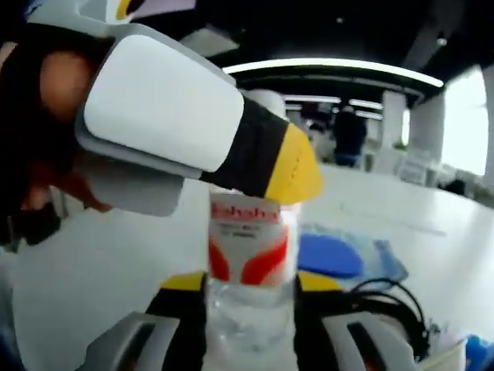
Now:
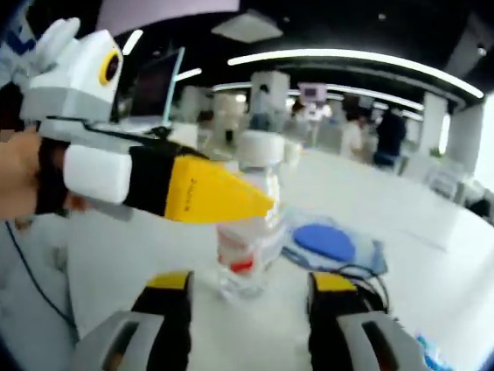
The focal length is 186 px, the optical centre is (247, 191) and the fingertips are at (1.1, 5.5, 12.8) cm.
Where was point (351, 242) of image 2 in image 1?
[354, 250]
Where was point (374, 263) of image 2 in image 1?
[389, 270]
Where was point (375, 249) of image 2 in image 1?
[382, 252]
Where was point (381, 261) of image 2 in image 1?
[396, 265]
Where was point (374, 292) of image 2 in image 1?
[399, 303]
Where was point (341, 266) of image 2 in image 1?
[357, 284]
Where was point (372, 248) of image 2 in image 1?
[378, 252]
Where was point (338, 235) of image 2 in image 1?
[336, 245]
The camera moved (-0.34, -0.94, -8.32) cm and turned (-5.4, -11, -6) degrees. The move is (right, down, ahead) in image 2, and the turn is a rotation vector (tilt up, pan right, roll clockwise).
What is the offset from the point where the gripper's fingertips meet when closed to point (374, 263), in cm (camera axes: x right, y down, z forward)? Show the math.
In image 1: (389, 270)
Lens distortion: too large to triangulate
Depth ≈ 21.8 cm
Right of the camera ≈ 19.3 cm
Down from the camera ≈ 11.0 cm
Offset = (right, down, depth) - fingertips = (19.3, 11.0, 21.8) - (1.1, 5.5, 12.8) = (18.2, 5.5, 9.0) cm
Between the fingers? no
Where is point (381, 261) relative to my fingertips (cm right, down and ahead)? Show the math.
In image 1: (396, 265)
Lens distortion: too large to triangulate
Depth ≈ 21.3 cm
Right of the camera ≈ 20.2 cm
Down from the camera ≈ 10.6 cm
Offset = (right, down, depth) - fingertips = (20.2, 10.6, 21.3) - (1.1, 5.5, 12.8) = (19.1, 5.1, 8.5) cm
Between the fingers? no
